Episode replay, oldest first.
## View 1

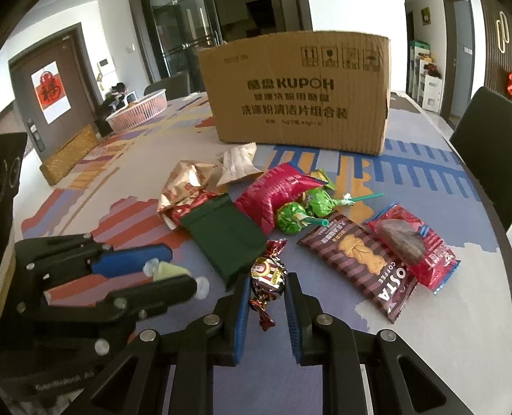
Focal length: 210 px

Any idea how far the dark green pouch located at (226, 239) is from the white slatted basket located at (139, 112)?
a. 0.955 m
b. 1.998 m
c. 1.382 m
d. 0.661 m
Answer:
d
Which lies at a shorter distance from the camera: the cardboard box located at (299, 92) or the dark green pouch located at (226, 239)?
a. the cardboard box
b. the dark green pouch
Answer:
b
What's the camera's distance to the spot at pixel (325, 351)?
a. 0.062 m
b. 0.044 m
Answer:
a
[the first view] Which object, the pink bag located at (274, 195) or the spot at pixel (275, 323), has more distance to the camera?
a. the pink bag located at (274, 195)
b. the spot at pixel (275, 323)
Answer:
a
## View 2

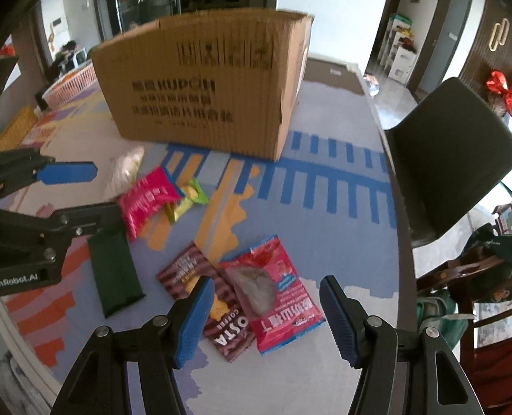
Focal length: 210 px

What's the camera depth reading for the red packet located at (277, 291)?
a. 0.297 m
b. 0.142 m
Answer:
b
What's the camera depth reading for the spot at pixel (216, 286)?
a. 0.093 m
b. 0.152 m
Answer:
b
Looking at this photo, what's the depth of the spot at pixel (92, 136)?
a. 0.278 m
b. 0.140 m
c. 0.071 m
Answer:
a
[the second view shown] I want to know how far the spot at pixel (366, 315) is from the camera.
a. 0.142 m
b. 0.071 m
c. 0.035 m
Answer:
b
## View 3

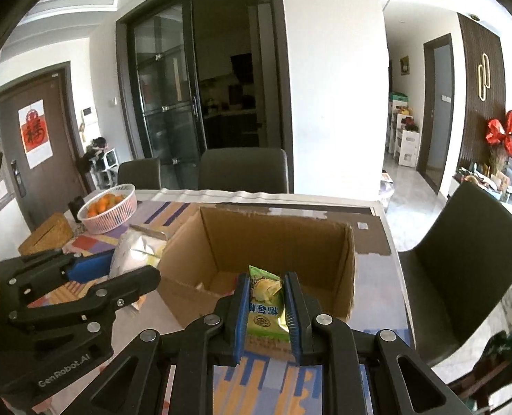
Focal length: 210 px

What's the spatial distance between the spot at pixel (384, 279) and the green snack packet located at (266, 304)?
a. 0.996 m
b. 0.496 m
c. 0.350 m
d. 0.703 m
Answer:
c
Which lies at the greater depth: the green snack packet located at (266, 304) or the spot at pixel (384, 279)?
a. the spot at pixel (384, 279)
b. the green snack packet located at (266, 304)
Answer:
a
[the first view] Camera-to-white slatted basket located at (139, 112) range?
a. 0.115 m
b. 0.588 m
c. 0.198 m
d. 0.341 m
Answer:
b
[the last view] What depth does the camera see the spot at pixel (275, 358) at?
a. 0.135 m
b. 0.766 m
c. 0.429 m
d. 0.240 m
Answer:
d
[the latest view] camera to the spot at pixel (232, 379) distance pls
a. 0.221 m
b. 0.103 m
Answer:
a
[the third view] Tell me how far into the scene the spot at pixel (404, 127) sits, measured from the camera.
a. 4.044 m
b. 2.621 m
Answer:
b
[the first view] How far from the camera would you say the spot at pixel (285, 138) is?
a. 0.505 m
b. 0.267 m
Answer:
b
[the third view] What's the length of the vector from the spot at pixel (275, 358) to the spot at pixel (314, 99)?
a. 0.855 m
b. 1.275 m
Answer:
b
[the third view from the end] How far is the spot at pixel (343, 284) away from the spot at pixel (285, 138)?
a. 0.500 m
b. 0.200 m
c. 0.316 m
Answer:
b
